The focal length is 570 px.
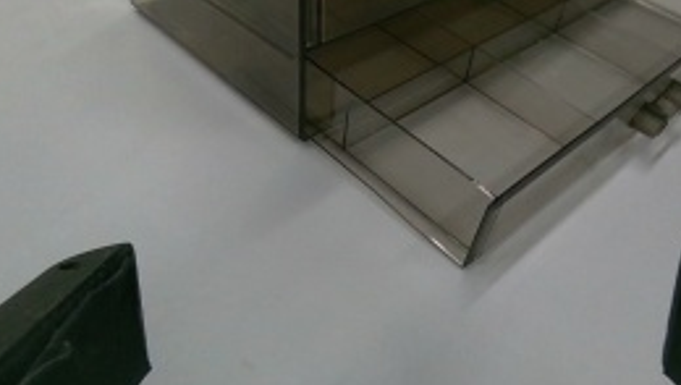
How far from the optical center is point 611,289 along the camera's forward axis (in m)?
0.189

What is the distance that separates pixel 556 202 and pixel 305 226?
9.7 centimetres

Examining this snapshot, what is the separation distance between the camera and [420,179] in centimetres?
18.9

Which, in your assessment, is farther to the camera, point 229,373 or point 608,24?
point 608,24

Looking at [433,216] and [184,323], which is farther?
[433,216]

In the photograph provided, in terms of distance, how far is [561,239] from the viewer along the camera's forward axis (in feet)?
0.664

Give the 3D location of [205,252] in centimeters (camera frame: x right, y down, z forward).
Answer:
(-4.3, 2.0, 18.3)

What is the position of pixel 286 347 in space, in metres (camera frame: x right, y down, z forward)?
(-0.015, 0.045, 0.162)

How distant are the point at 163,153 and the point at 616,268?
168 mm

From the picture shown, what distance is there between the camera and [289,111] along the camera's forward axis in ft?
0.701

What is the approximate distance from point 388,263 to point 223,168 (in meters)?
0.071

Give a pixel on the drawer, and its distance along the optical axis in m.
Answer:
(525, 111), 0.254 m

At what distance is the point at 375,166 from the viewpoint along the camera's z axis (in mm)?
205

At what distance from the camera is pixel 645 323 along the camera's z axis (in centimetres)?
18.0

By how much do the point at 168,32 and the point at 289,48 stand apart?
3.55 inches

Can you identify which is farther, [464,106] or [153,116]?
[464,106]

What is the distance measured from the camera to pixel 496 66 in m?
0.278

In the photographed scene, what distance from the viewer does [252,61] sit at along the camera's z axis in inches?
8.56
